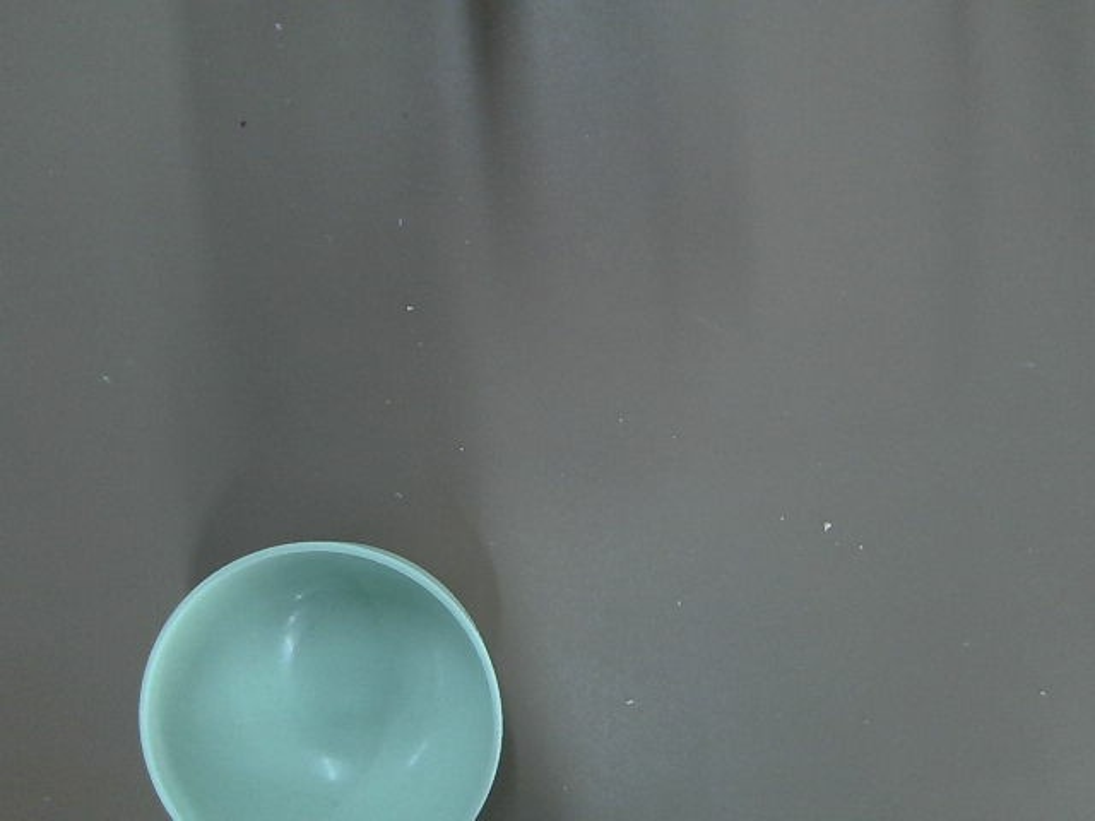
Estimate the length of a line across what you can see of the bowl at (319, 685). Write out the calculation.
Actual span ~ 13.2 cm
Opposite edges: (142, 681), (497, 681)
Span in pixels = 497 - 142 = 355 px
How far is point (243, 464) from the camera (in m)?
0.345
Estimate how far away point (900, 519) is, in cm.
34.2
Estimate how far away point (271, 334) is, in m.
0.342
